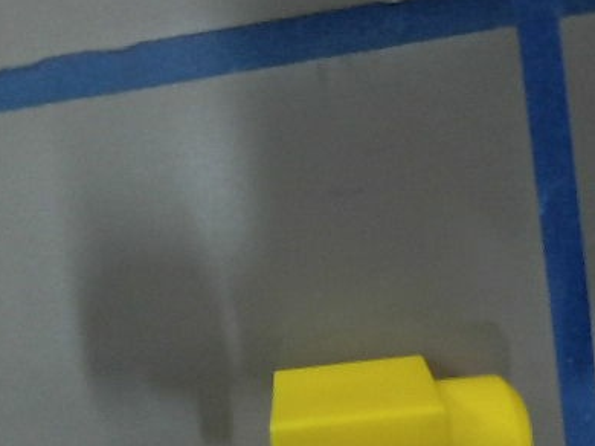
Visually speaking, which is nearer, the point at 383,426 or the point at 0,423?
the point at 383,426

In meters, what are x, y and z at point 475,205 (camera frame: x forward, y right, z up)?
(0.169, 0.043, 0.004)

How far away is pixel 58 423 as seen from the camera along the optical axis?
180mm

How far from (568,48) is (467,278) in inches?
2.35

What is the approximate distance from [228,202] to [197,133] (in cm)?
1.7

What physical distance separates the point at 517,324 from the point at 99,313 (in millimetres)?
103

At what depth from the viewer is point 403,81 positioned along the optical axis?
0.17m

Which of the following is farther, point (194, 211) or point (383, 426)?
point (194, 211)

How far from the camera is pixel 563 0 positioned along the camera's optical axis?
16.1 cm

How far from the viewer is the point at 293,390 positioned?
0.534ft

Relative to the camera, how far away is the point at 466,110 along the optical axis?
6.52 inches

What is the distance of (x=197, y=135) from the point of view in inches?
6.61

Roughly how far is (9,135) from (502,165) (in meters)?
0.12

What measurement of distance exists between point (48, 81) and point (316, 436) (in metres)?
0.10

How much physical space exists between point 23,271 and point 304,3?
0.298 feet

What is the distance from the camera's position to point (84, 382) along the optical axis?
0.18 metres

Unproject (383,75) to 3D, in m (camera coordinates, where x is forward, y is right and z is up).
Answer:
(0.165, 0.020, 0.034)

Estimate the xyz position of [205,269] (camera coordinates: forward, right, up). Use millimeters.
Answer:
(173, -22, -11)

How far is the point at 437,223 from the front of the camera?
0.17m

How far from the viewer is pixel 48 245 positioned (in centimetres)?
17.3
